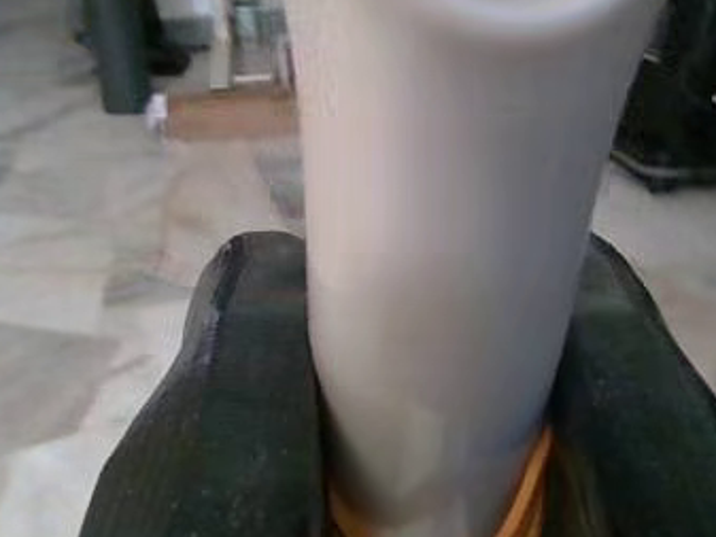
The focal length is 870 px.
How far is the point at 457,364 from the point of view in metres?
0.062

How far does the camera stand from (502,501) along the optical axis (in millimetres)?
72

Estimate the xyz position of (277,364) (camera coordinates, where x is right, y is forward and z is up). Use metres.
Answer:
(-0.006, 0.068, -0.007)

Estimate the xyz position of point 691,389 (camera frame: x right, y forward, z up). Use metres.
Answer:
(0.027, 0.070, -0.010)

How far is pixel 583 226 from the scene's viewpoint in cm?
6.1

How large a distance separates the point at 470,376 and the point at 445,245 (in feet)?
0.036

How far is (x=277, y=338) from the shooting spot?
70mm

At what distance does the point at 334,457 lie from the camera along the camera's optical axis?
2.81 inches

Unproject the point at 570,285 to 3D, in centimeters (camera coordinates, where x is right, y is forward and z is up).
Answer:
(1.5, 6.3, -0.1)

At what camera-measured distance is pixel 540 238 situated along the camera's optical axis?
0.058 metres

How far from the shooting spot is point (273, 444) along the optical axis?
62 mm

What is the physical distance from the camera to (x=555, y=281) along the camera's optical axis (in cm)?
6.1

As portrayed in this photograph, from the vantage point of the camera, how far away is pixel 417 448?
0.067m
